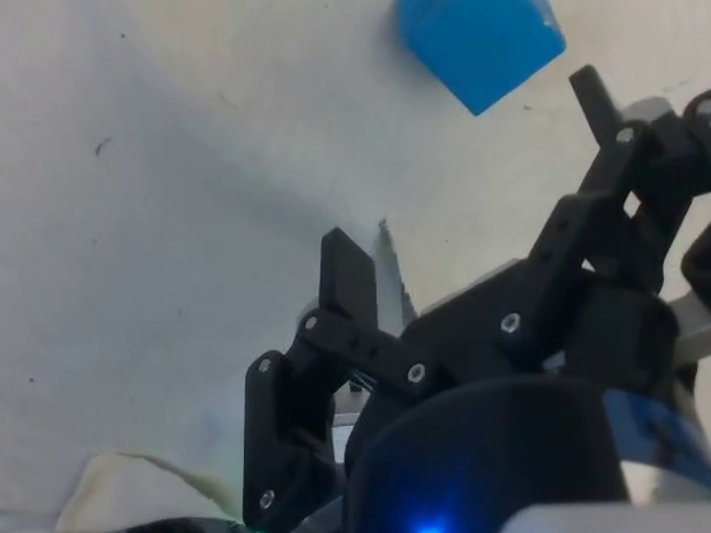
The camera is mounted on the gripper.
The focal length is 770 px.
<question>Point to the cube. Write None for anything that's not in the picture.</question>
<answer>column 480, row 27</answer>
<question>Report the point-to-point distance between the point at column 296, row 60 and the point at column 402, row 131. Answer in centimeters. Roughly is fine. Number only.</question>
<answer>7</answer>
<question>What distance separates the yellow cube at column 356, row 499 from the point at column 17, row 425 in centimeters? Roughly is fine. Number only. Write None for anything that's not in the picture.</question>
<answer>None</answer>
